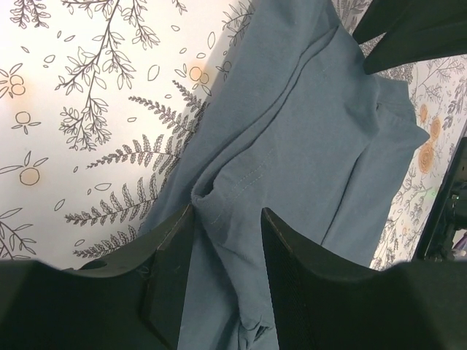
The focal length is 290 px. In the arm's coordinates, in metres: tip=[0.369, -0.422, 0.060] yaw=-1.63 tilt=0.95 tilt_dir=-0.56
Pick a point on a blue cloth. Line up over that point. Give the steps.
Blue cloth: pixel (302, 133)
Spot straight below the gripper: (216, 209)
Error right in the picture ~ 0.082 m
Error up in the picture ~ 0.046 m
Picture right, in the arm's axes = (cos(yaw), sin(yaw)) = (cos(-1.63), sin(-1.63)) = (-0.059, -0.998)
Picture up, in the arm's axes = (-sin(yaw), cos(yaw)) = (0.998, -0.059)
Move = error right * picture right + error up * picture up = 0.082 * (-0.059, -0.998) + 0.046 * (0.998, -0.059) = (0.041, -0.085) m
Goal = tip + move = (0.369, -0.422) + (0.041, -0.085) = (0.410, -0.507) m
Distance to move = sqrt(0.041**2 + (-0.085)**2) = 0.094 m
Already lined up (within 0.02 m)? 0.094 >= 0.02, so no
